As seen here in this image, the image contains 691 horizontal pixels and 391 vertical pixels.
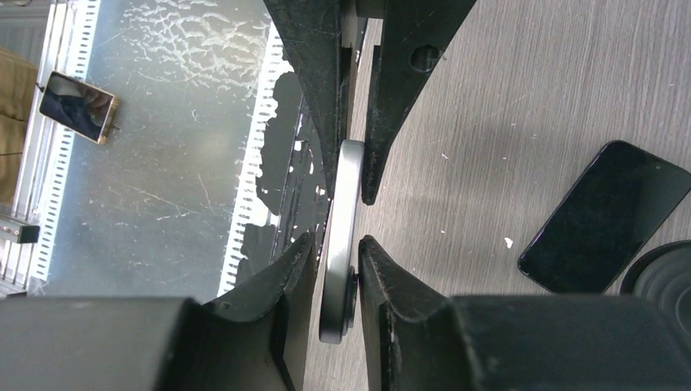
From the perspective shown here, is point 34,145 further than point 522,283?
Yes

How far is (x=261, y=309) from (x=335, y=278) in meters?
0.04

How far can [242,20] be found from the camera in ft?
1.53

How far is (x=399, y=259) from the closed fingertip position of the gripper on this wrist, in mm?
244

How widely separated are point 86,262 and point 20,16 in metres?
0.51

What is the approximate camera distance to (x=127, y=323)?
3.3cm

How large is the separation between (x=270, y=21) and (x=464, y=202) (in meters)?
0.33

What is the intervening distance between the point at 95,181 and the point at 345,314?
588 millimetres

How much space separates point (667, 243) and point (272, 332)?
378 mm

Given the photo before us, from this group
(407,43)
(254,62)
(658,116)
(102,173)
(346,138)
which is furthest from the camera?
(102,173)

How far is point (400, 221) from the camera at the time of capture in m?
0.38

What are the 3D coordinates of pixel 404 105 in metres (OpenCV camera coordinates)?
(0.020, -0.030, 0.113)

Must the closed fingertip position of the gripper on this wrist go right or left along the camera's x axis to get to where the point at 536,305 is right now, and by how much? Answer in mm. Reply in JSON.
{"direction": "right", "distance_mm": 22}

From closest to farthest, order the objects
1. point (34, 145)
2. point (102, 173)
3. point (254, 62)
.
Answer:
point (254, 62) → point (102, 173) → point (34, 145)

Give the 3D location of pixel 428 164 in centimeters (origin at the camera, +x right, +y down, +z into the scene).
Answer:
(9.3, -3.8, 37.6)

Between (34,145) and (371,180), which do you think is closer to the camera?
(371,180)

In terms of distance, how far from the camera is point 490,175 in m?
0.35

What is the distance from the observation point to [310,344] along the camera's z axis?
0.41 meters

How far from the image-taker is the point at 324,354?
0.40 metres

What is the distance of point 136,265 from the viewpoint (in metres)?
0.51

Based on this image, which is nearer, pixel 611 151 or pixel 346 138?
pixel 346 138

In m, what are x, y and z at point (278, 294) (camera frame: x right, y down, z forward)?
(-0.015, 0.022, 0.083)

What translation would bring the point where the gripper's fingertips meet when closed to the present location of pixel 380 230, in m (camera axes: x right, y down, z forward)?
(0.047, 0.016, 0.239)

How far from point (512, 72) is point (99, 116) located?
0.58 metres

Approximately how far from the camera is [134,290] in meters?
0.51

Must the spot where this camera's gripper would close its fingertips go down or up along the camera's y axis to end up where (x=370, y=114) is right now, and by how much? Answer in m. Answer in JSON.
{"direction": "up", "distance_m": 0.047}

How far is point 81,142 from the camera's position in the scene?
0.56 m
